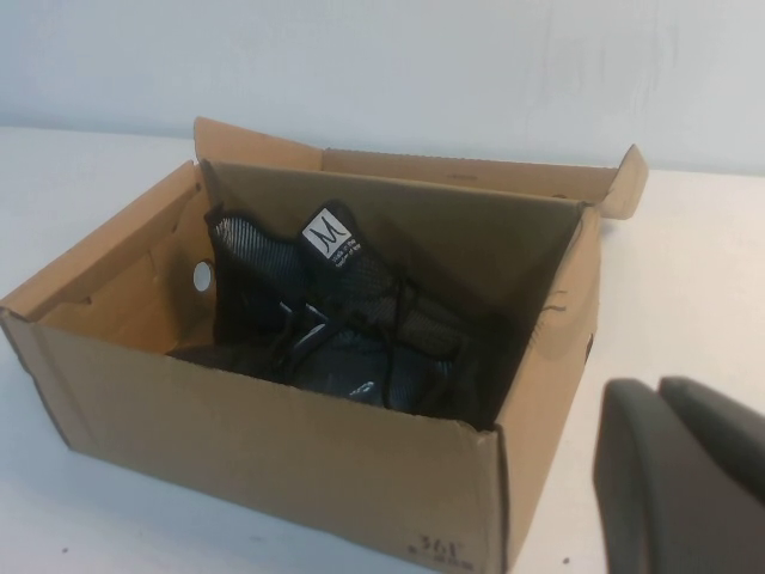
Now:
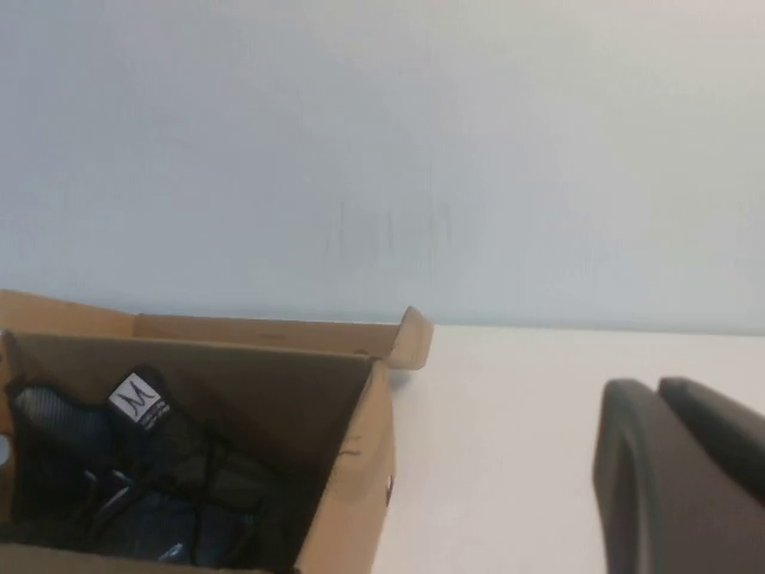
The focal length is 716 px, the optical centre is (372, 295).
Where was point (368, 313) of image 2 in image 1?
[569, 154]
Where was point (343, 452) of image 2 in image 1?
[548, 307]
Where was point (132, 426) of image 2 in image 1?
[324, 262]
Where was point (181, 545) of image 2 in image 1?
[372, 384]
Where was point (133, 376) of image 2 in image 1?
[324, 211]
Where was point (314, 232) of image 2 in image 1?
[515, 59]
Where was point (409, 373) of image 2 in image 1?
[616, 223]
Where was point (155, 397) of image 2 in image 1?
[346, 235]
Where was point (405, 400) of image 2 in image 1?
[608, 252]
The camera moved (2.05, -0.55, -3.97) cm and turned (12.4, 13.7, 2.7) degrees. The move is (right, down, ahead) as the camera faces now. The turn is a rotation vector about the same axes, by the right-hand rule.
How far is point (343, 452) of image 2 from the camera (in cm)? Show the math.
In image 1: (548, 307)
Lens distortion: small
Without the rotation = (548, 307) rotated by (-12.4, -13.7, -2.7) degrees = (379, 459)
Parallax in x = 379 − 343 = 36 px
Pixels from centre = 379 − 372 = 7 px
Depth = (focal length × move right − pixels from centre × move ahead) ÷ parallax = (716 × 2.05 − 7 × (-3.97)) ÷ 36 = (1467.8 − (-27.79)) ÷ 36 = 1495.59 ÷ 36 = 41.5 cm
